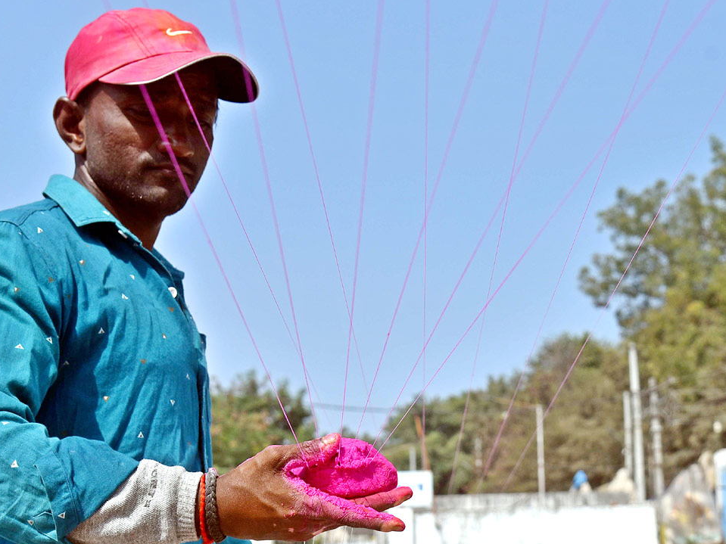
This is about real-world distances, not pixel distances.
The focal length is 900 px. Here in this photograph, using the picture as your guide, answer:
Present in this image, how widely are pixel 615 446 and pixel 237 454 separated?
2314 centimetres

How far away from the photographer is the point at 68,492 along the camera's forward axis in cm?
110

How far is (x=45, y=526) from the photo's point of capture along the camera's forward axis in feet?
3.63

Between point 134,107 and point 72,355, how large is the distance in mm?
492

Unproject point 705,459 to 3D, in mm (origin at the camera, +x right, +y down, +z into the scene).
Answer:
(10463, 5729, 27419)

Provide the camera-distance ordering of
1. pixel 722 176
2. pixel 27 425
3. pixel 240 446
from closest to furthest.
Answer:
pixel 27 425, pixel 240 446, pixel 722 176

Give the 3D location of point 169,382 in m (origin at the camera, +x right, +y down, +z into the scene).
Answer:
(-0.33, 0.19, 1.52)

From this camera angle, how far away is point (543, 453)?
143 feet

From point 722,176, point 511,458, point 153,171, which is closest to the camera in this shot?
point 153,171

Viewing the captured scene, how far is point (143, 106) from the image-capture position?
1.65 m

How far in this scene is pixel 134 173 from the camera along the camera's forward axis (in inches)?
65.6

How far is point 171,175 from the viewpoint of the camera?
1686 millimetres

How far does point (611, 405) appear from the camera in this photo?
45104 mm

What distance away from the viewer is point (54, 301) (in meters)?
1.36

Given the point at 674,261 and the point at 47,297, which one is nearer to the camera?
the point at 47,297

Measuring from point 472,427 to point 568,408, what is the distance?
41.8ft

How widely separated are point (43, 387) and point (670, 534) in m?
22.5

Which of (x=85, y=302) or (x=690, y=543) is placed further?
(x=690, y=543)

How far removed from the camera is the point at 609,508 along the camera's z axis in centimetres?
1799

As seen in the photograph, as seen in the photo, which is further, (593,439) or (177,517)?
(593,439)

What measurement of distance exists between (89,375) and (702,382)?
34237mm

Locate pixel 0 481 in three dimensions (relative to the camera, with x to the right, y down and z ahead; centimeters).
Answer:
(-45, 26, 111)

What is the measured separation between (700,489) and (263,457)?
2324cm
